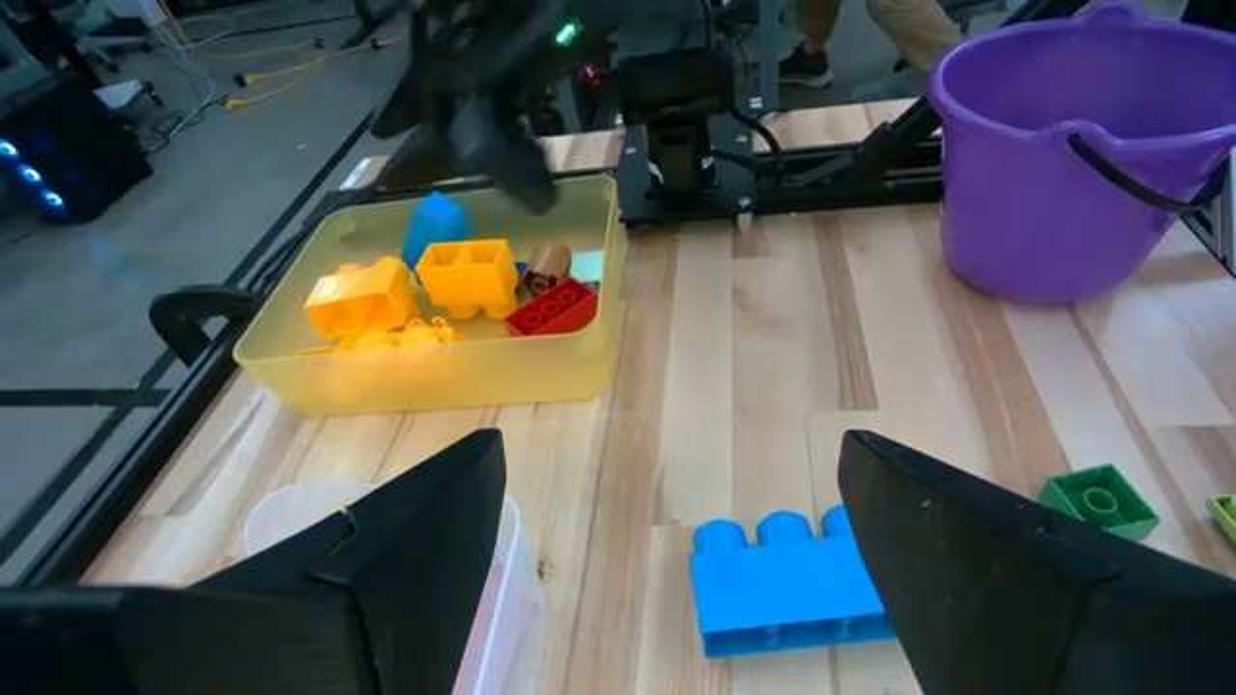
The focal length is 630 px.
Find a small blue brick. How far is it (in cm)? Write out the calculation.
Location: (786, 597)
Edges: (783, 511), (797, 648)
Span in pixels = √((797 − 783)² + (648 − 511)²) = 138 px
Real span ≈ 6.1 cm
Depth = focal length × real span / span in pixels = 630 × 6.1 / 138 = 27.8 cm
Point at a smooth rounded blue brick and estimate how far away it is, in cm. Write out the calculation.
Location: (783, 528)
Edges: (757, 529), (809, 525)
Span in pixels = √((809 − 757)² + (529 − 525)²) = 52 px
Real span ≈ 2.5 cm
Depth = focal length × real span / span in pixels = 630 × 2.5 / 52 = 30.3 cm
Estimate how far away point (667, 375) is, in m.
0.428
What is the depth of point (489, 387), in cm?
41.6
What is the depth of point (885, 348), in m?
0.411
